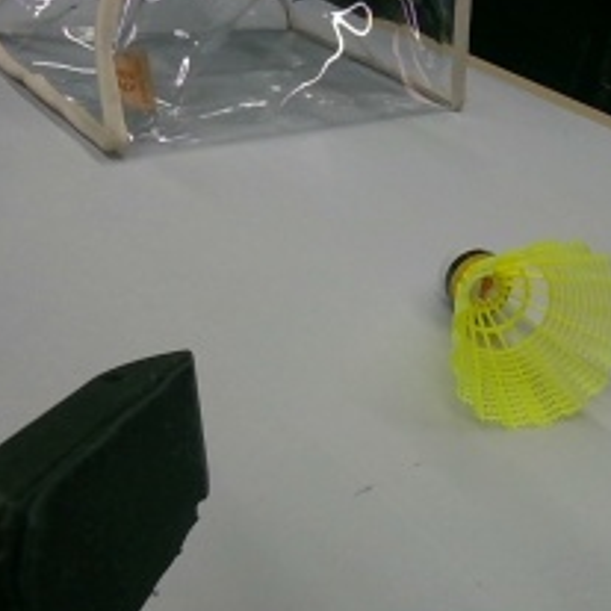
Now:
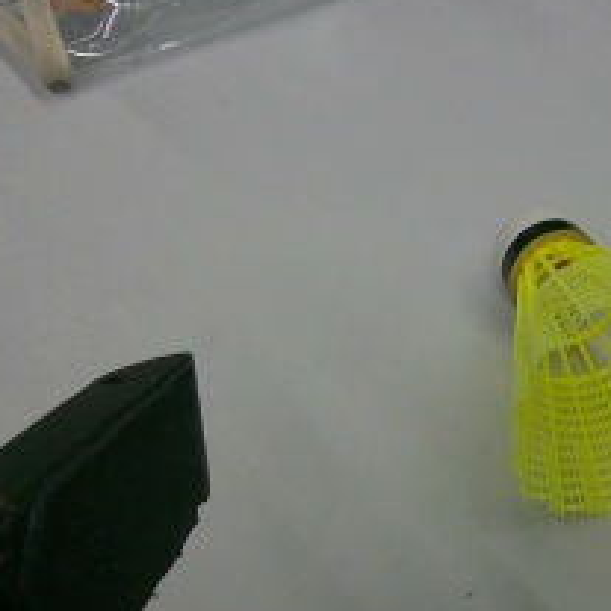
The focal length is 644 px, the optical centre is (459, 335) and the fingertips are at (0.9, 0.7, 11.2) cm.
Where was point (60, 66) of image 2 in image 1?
[121, 140]
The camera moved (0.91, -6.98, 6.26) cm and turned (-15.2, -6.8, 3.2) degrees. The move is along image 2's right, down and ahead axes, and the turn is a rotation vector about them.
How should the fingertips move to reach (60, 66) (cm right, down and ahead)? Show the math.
In image 1: (121, 140)
Lens distortion: small
With the camera's turn undone = (121, 140) rotated by (15.2, 6.8, -3.2) degrees = (165, -30)
Disparity in x = 165 − 60 = 105 px
Pixels from centre = 165 − 459 = -294 px
Depth = (focal length × move right − pixels from centre × move ahead) / disparity = (644 × 0.91 − (-294) × 6.26) / 105 = (586.04 − (-1840.44)) / 105 = 2426.48 / 105 = 23.1 cm
Right of the camera ≈ -14.5 cm
Down from the camera ≈ -9.8 cm
Offset = (right, down, depth) − fingertips = (-14.5, -9.8, 23.1) − (0.9, 0.7, 11.2) = (-15.4, -10.5, 11.9) cm
Would the fingertips close on that exact spot? no
